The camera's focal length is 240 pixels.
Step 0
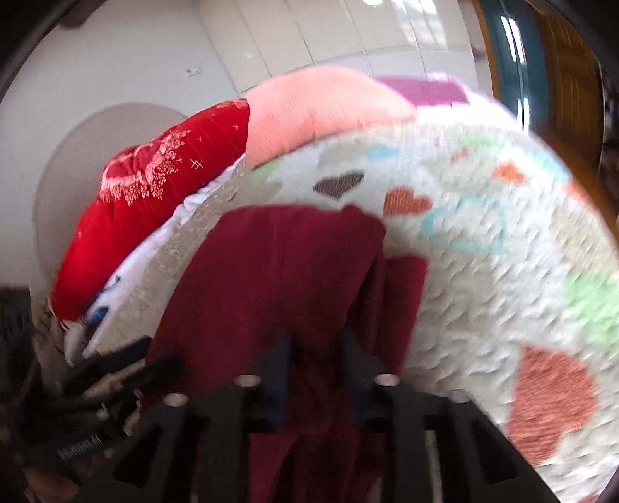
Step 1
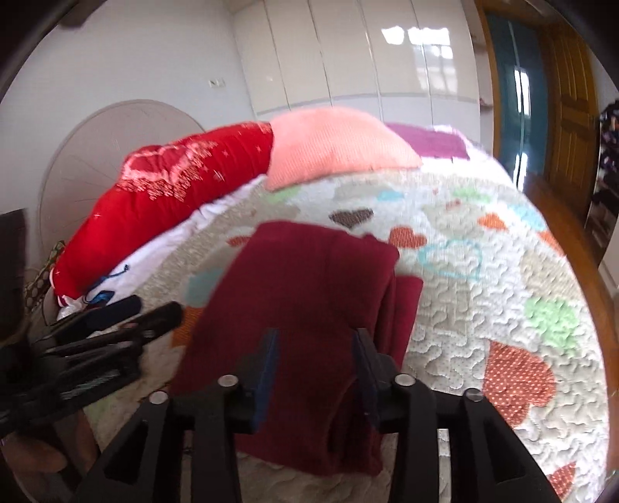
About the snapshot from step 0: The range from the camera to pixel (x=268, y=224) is 23.5 centimeters.
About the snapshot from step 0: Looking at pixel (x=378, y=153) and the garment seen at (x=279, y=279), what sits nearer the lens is the garment seen at (x=279, y=279).
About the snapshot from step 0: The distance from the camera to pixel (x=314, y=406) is 12.9 centimeters.
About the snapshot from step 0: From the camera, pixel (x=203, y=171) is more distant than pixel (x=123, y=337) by 26.5 centimeters.
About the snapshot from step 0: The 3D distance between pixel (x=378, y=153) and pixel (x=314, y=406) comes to 36.9 centimeters.
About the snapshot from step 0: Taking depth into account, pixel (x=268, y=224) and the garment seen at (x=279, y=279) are 7.1 centimeters apart.
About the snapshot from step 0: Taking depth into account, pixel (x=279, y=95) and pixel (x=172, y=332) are 50.6 centimeters apart.
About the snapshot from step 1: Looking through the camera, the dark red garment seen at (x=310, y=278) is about 26.1 centimeters away.
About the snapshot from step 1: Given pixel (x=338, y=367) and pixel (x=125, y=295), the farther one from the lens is pixel (x=125, y=295).
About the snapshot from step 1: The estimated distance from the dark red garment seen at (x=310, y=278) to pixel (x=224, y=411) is 20.4 centimeters.
